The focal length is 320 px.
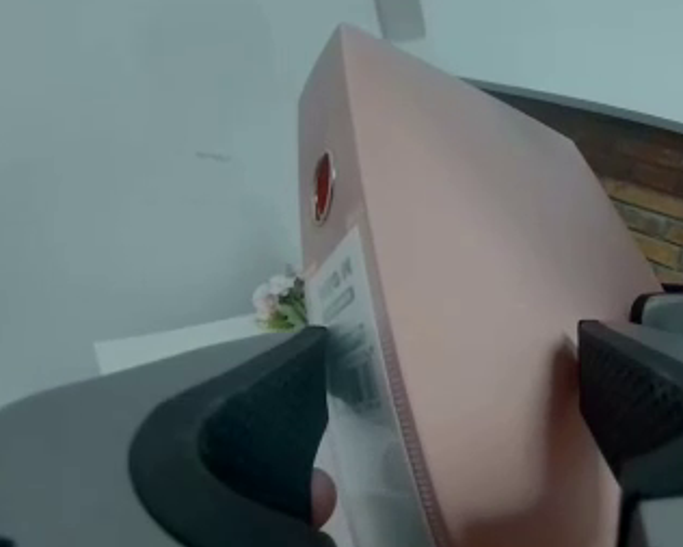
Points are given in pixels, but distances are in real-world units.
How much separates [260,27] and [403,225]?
0.71 m

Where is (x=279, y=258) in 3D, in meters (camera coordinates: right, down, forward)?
(-0.160, -0.037, 0.904)

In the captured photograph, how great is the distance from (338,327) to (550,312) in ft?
0.21

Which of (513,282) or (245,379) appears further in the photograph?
(513,282)

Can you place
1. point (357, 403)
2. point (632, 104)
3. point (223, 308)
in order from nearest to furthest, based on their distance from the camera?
point (357, 403) → point (632, 104) → point (223, 308)

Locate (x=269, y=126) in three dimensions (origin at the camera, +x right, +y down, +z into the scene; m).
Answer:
(-0.176, -0.314, 0.707)

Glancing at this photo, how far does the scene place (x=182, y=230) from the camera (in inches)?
27.44

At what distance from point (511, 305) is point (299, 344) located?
0.186 ft

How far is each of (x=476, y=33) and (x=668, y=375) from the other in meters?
0.90

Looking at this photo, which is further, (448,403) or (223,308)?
(223,308)

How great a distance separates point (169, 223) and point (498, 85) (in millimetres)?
801

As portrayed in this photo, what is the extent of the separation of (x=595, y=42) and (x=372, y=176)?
786 millimetres

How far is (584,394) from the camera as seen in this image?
0.250 feet

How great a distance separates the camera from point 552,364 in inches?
3.31

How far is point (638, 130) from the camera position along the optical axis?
0.51m

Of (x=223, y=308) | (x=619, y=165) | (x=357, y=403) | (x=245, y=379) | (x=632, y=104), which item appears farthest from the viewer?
(x=223, y=308)

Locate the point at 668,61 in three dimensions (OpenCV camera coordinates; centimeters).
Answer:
(64.9, -40.2, 34.0)

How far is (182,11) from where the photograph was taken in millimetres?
475

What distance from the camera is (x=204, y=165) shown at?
66.2cm

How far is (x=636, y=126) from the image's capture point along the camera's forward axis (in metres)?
0.51

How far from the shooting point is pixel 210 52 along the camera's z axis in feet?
1.80

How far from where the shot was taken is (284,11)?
1.897 feet

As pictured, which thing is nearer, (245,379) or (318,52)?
(245,379)
